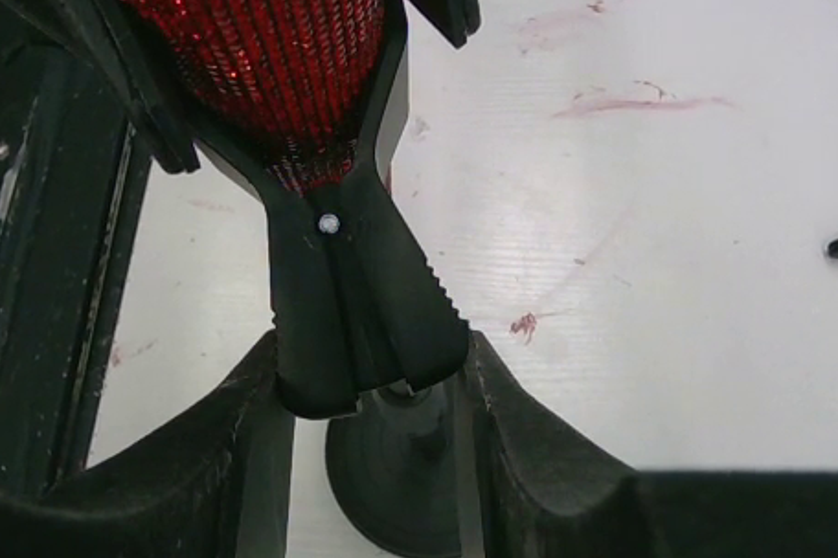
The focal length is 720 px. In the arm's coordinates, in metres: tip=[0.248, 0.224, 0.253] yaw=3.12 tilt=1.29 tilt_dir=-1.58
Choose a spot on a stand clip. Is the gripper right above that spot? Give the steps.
Stand clip: at (351, 289)
Going straight down, the gripper lands at: (378, 348)
Gap right in the image ~ -0.001 m
Gap up in the image ~ 0.002 m
Image right, in the arm's axes = (cos(yaw), sin(yaw)) = (cos(3.12), sin(3.12)) = (-1.000, 0.022)
Image up, in the arm's axes = (-sin(yaw), cos(yaw)) = (-0.022, -1.000)
Move = gap right * image right + gap up * image up = -0.001 * (-1.000, 0.022) + 0.002 * (-0.022, -1.000) = (0.001, -0.002) m
Target = tip + move = (0.248, 0.224) + (0.001, -0.002) = (0.249, 0.222) m
Length of the move = sqrt(0.001**2 + (-0.002)**2) = 0.002 m
Lined up (within 0.02 m)? 0.002 < 0.02, so yes
